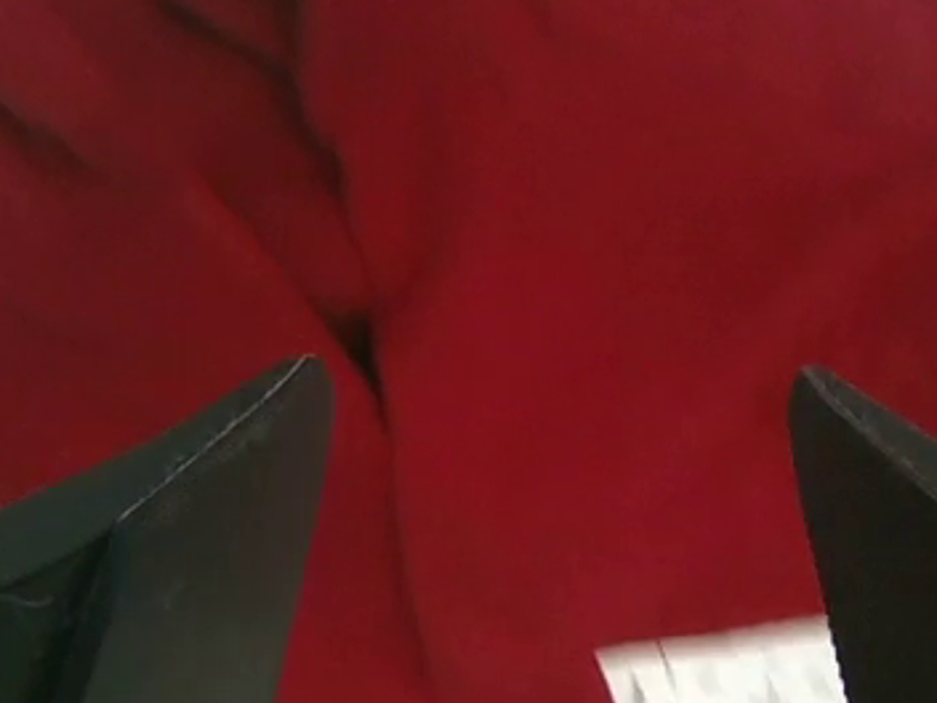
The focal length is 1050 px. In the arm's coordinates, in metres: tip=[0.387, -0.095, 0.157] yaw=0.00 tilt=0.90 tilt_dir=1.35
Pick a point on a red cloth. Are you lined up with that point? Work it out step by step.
Red cloth: at (429, 65)
Where the gripper would land, going straight down: (423, 330)
Gap right in the image ≈ 0.001 m
Gap up in the image ≈ 0.069 m
Image right, in the arm's axes = (cos(yaw), sin(yaw)) = (cos(0.00), sin(0.00)) = (1.000, 0.000)
Image up, in the arm's axes = (-sin(yaw), cos(yaw)) = (0.000, 1.000)
Move = gap right × image right + gap up × image up = 0.001 × (1.000, 0.000) + 0.069 × (0.000, 1.000) = (0.001, 0.069) m
New position = tip + move = (0.387, -0.095) + (0.001, 0.069) = (0.388, -0.026) m
Length of the move = √(0.001² + 0.069²) = 0.069 m
Lined up (within 0.02 m)? 0.069 ≥ 0.02, so no
